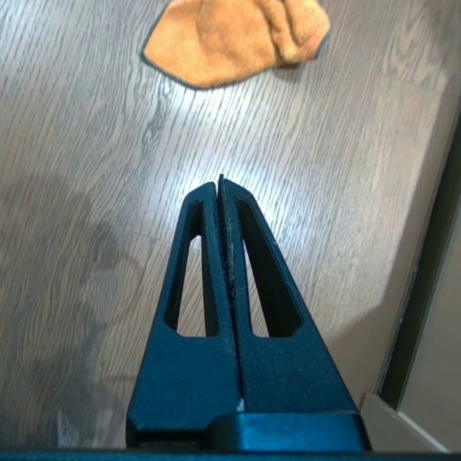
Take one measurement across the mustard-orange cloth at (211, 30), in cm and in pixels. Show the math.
True size ≈ 22.1 cm
Opposite edges: (143, 50), (315, 0)
Size in pixels = √((315 - 143)² + (50 - 0)²) = 179 px
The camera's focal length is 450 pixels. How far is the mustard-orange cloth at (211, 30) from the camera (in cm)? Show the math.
Distance from the camera = focal length · true size / size in pixels = 450 · 22.1 / 179 = 55.6 cm
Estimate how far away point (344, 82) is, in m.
0.591
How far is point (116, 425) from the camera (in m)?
0.561
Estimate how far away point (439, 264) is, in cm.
54.3
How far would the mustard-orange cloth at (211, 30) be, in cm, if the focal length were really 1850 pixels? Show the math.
Distance from the camera = focal length · true size / size in pixels = 1850 · 22.1 / 179 = 228.4 cm
